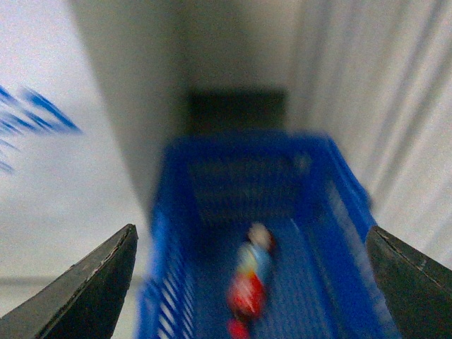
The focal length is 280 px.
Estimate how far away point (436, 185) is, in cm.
31.2
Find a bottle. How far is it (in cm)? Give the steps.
Position in the image: (247, 292)
Opposite edges: (233, 277), (265, 285)
Apparent size = √((265 − 233)² + (285 − 277)²) = 33 px
Physical size ≈ 6.6 cm
Distance = focal length × physical size ÷ apparent size = 280 × 6.6 ÷ 33 = 56.0 cm
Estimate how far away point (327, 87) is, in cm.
52.7
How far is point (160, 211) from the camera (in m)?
0.411
